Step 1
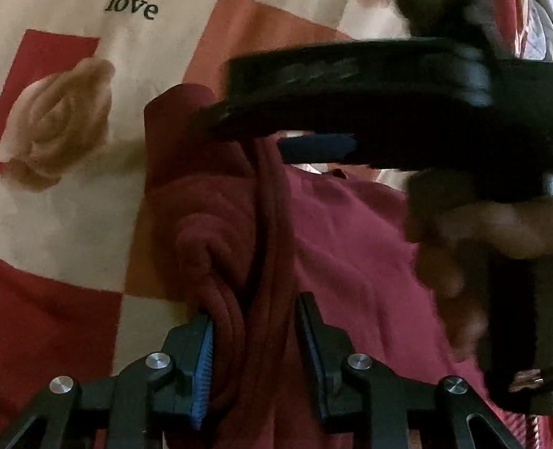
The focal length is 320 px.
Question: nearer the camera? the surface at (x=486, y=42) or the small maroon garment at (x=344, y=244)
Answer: surface at (x=486, y=42)

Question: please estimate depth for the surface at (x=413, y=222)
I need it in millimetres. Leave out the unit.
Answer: 118

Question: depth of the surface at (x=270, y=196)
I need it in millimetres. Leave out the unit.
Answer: 144

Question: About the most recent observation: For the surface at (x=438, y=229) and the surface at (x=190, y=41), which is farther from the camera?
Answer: surface at (x=190, y=41)

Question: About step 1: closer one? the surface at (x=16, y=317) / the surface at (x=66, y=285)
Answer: surface at (x=16, y=317)

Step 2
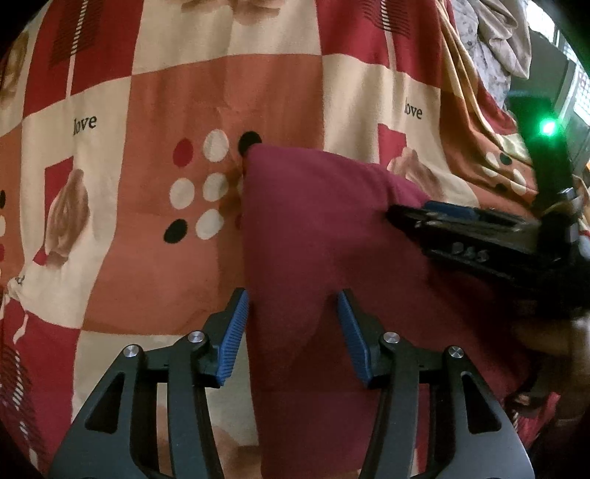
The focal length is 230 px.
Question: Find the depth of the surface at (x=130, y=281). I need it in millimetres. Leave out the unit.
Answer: 175

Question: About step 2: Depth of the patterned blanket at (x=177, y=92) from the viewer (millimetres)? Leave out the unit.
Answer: 203

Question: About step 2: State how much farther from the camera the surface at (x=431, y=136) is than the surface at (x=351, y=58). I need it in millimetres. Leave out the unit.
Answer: 84

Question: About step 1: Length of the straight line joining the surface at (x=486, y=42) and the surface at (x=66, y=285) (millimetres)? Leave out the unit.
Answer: 222

